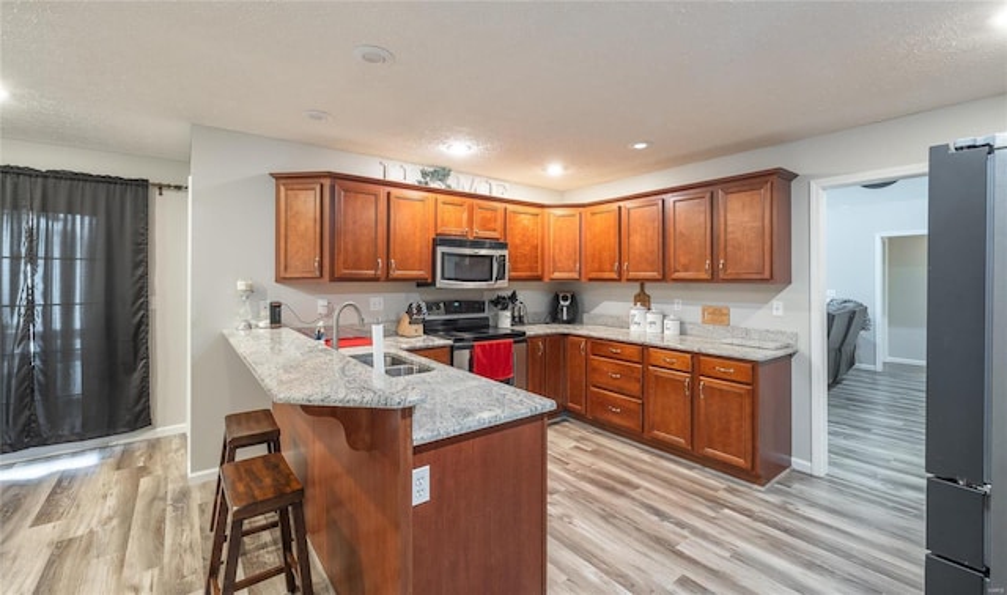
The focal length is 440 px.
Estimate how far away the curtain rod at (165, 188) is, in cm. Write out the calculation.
Edges: (150, 186), (188, 188)
True size ≈ 34.7 cm
Size in the image = √((188 - 150)² + (188 - 186)²) = 38 px
Depth = focal length · true size / size in the image = 440 · 34.7 / 38 = 401.8 cm
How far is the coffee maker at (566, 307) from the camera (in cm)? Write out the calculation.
Edges: (565, 291), (565, 323)
True size ≈ 38.6 cm
Size in the image = 323 - 291 = 32 px
Depth = focal length · true size / size in the image = 440 · 38.6 / 32 = 530.8 cm
